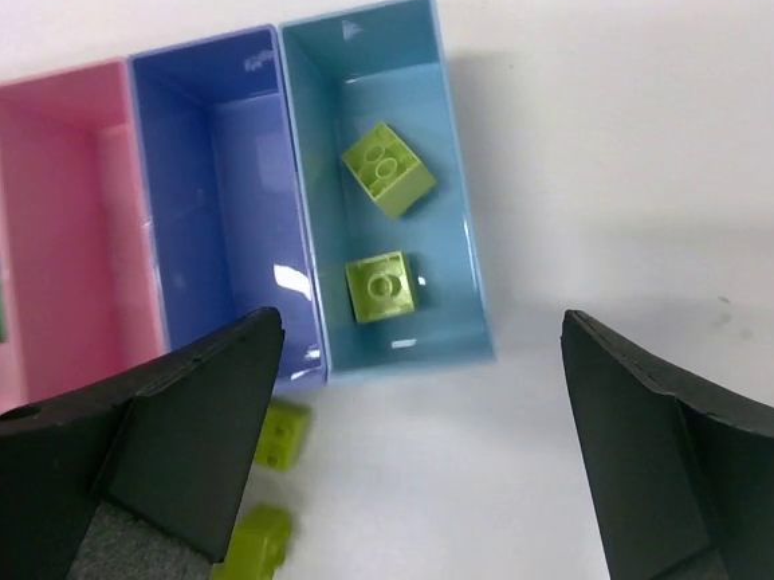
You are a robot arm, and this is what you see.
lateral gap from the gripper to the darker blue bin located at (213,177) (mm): left 127
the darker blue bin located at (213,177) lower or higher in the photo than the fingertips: higher
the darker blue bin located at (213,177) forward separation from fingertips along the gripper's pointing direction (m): 0.149
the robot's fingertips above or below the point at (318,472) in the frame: above
